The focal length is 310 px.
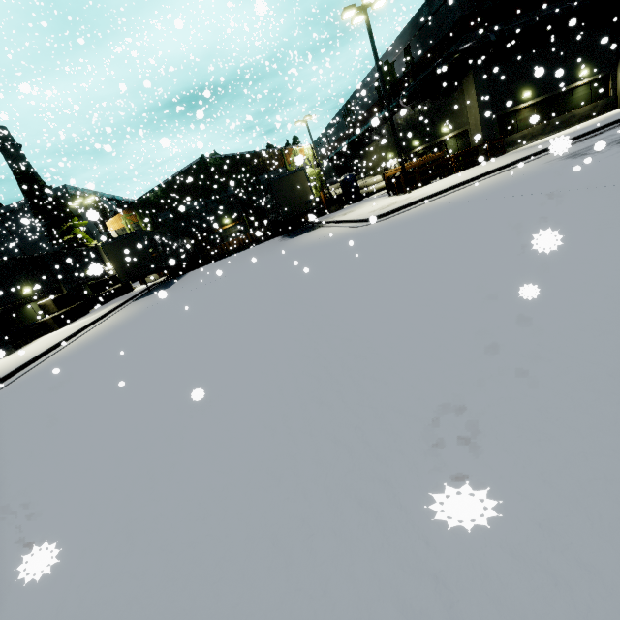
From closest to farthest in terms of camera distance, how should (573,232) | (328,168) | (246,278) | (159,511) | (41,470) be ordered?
1. (159,511)
2. (41,470)
3. (573,232)
4. (246,278)
5. (328,168)

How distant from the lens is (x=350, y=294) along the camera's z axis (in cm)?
640

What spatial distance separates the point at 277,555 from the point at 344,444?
0.96 metres

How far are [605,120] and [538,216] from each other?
17693mm

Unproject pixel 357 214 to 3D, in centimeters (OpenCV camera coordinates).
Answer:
(288, -573, 1861)

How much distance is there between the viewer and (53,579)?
2492 millimetres

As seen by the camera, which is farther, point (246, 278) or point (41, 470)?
point (246, 278)

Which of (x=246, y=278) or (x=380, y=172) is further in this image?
(x=380, y=172)

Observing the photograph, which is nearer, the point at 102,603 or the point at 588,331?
the point at 102,603

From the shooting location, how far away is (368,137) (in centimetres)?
3656

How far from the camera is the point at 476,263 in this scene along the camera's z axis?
18.0ft

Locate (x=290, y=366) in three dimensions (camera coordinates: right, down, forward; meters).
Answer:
(-0.28, 0.80, 4.39)

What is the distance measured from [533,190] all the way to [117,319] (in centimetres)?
1846

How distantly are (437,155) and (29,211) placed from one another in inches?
2169

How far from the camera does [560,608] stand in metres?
1.38

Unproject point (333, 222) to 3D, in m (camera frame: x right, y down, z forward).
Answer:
(1.61, -5.94, 21.02)

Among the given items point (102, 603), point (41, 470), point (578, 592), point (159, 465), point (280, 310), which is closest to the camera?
point (578, 592)

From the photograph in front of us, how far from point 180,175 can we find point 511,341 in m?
37.6

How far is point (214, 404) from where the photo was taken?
4.18 m

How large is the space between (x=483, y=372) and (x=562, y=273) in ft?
7.60

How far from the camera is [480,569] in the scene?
1599mm

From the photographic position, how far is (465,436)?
7.67ft

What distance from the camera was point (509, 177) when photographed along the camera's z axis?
12.8 metres
